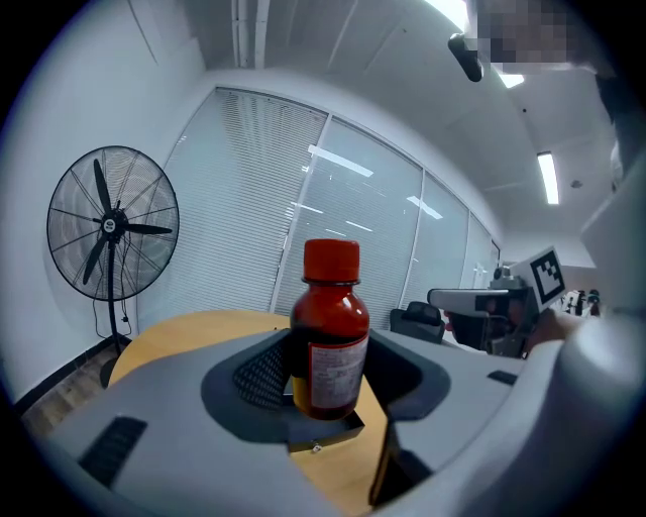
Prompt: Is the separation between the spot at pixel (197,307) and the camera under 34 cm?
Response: No

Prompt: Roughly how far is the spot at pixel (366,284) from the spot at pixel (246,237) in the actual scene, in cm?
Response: Approximately 95.4 cm

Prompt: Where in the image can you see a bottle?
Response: (329,342)

